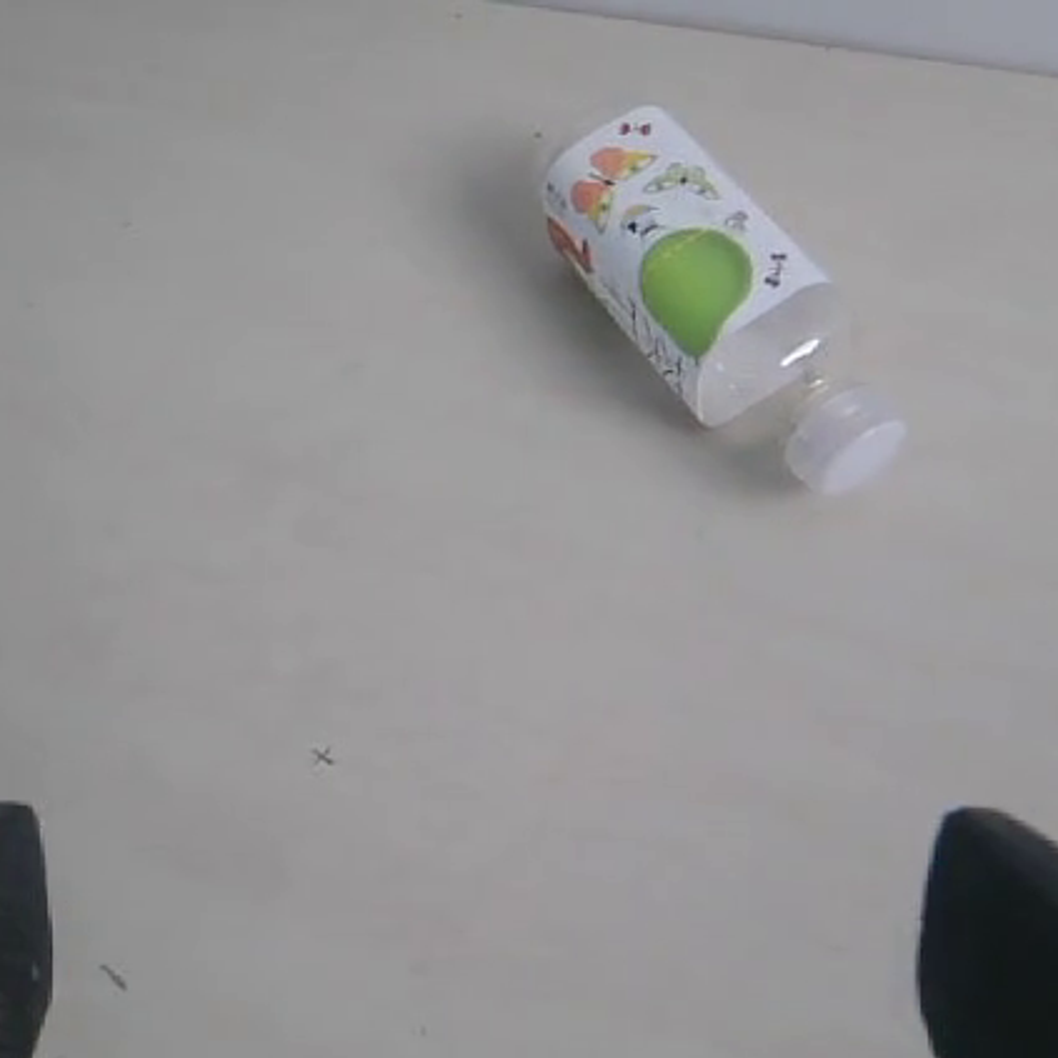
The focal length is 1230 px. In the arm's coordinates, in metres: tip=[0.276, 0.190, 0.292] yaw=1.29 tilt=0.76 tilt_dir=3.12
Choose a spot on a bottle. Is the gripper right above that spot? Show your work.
Bottle: pixel (741, 323)
Where the gripper would land: (689, 998)
Error right in the image ≈ 0.031 m
Error up in the image ≈ 0.231 m
Image right, in the arm's axes = (cos(yaw), sin(yaw)) = (cos(1.29), sin(1.29)) = (0.277, 0.961)
Image up, in the arm's axes = (-sin(yaw), cos(yaw)) = (-0.961, 0.277)
Move = error right × image right + error up × image up = 0.031 × (0.277, 0.961) + 0.231 × (-0.961, 0.277) = (-0.213, 0.094) m
Target = tip + move = (0.276, 0.190) + (-0.213, 0.094) = (0.063, 0.284) m
Distance to move = √((-0.213)² + 0.094²) = 0.233 m
Lined up (within 0.02 m)? 0.233 ≥ 0.02, so no
